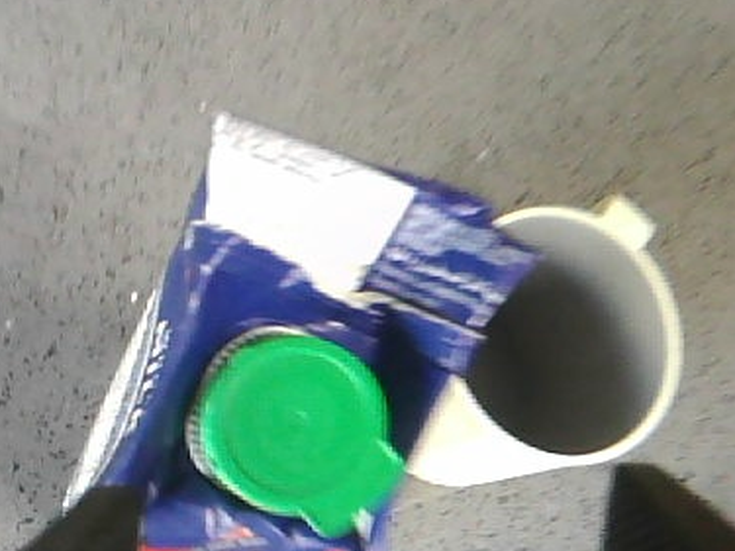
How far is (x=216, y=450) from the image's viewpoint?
0.542ft

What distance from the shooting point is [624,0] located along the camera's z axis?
469mm

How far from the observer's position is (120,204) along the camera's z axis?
0.383 meters

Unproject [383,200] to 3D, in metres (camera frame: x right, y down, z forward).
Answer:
(0.003, -0.014, 0.177)

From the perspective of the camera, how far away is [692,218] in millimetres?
443

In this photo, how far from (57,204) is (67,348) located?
0.186 ft

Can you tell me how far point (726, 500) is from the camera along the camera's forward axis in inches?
15.96

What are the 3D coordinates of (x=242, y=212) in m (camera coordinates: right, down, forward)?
(-0.023, -0.011, 0.174)

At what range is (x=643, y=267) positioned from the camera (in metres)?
0.319

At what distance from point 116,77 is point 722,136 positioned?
11.03 inches

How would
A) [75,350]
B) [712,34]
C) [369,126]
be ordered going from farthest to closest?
[712,34]
[369,126]
[75,350]

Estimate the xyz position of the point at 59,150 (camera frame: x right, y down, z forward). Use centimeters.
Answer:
(-12.0, -4.9, 38.3)

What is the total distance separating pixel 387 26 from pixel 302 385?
0.294m

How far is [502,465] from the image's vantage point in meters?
0.318

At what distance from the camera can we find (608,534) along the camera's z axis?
113 millimetres

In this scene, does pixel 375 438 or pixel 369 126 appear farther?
pixel 369 126

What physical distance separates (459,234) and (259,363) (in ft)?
0.145

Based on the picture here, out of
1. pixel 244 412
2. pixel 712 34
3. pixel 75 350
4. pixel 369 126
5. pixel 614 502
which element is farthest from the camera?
pixel 712 34

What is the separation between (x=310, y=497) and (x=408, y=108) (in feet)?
0.925

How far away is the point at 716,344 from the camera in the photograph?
16.78 inches

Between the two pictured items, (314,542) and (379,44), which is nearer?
(314,542)

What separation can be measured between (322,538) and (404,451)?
22mm

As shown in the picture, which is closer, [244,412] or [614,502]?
[614,502]
